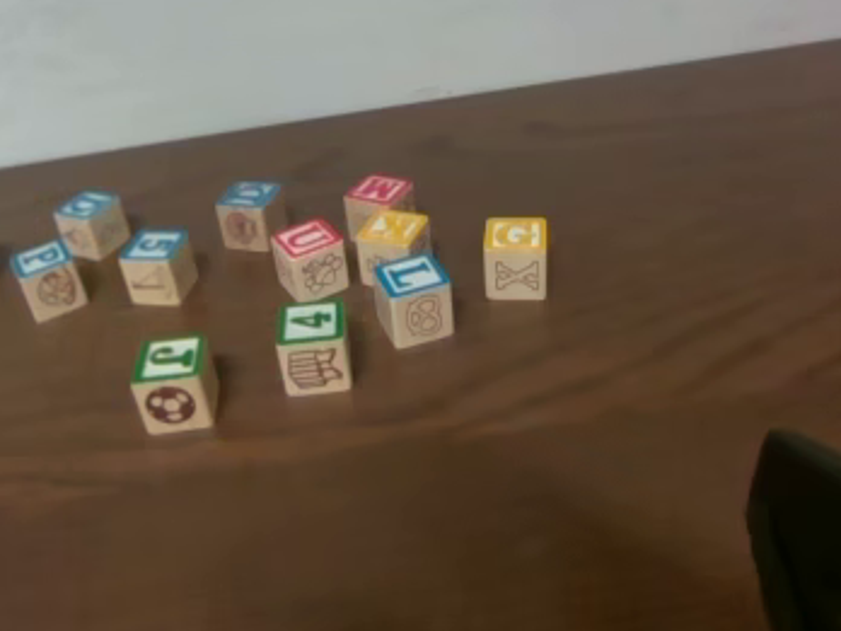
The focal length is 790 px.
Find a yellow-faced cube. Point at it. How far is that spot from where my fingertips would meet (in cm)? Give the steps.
Where the fingertips would meet: at (333, 519), depth ≈ 9.5 cm
Yellow-faced cube: at (518, 233), depth ≈ 39.0 cm
Ahead = object depth - fingertip depth = 39.0 - 9.5 = 29.5 cm
Right of the fingertips ≈ 9.1 cm
Down from the fingertips ≈ -3.4 cm
Distance = sqrt(ahead^2 + right^2 + down^2) = sqrt(29.5^2 + 9.1^2 + (-3.4)^2) = 31.1 cm
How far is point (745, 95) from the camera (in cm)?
56.4
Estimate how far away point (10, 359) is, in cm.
40.8
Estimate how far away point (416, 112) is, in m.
0.61
